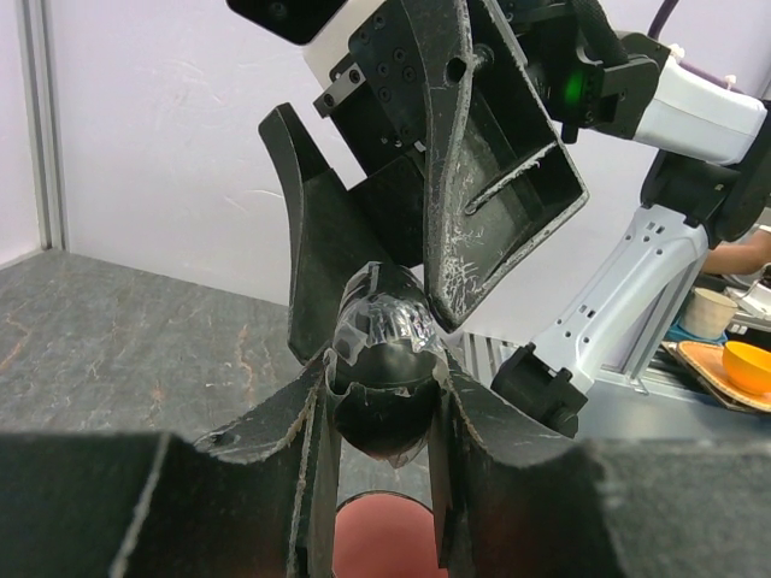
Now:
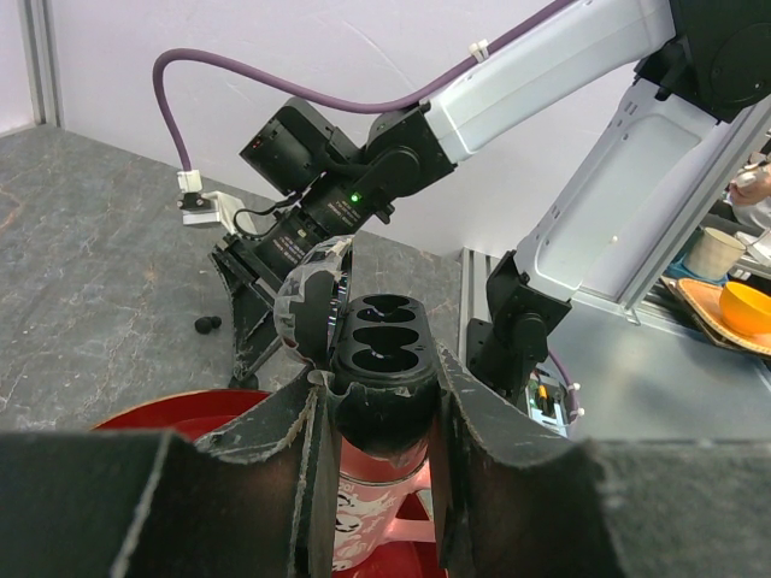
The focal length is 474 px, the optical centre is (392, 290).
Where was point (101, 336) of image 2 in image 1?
hidden
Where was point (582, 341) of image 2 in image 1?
[593, 418]
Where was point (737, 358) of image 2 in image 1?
[752, 420]
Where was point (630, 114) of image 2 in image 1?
moved
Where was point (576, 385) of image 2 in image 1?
hidden
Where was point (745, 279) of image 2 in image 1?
[742, 335]
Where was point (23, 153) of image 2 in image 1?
[30, 280]
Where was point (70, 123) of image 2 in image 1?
[75, 245]
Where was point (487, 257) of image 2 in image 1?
[487, 338]
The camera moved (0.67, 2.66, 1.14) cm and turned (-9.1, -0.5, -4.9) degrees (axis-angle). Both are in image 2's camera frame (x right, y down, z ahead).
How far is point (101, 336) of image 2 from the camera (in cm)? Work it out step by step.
In image 1: hidden, so can't triangulate
Depth ~ 44.5 cm
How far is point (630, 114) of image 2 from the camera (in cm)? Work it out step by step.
In image 1: it moved, so can't triangulate
Depth ~ 37.6 cm
